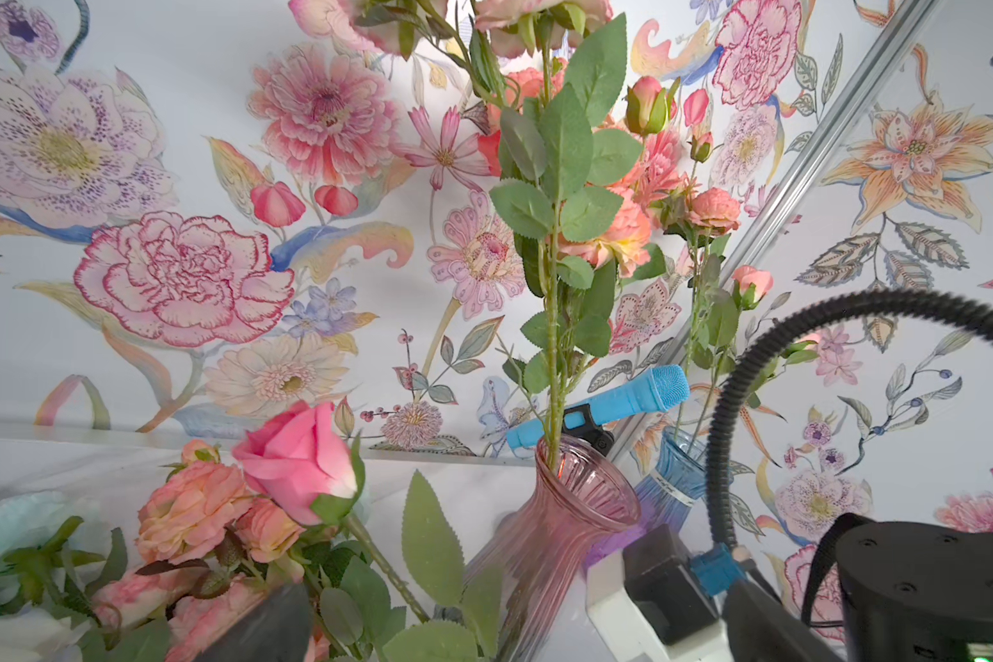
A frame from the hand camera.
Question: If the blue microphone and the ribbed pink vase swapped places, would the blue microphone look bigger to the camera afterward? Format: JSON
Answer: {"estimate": "yes"}

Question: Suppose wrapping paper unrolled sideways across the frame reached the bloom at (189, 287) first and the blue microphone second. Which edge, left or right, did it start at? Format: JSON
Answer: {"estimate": "left"}

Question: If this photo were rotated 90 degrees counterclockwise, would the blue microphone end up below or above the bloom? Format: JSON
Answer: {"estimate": "above"}

